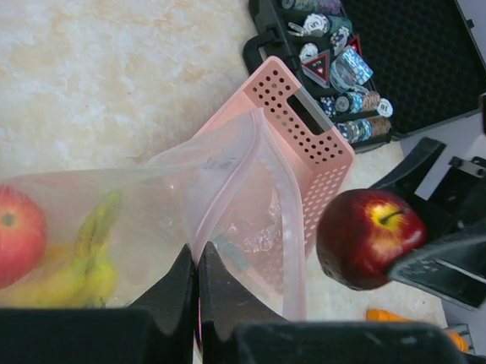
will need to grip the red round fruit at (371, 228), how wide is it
I'd put it at 7.7 centimetres.
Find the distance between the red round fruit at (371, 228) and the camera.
I'd say 24.8 centimetres.
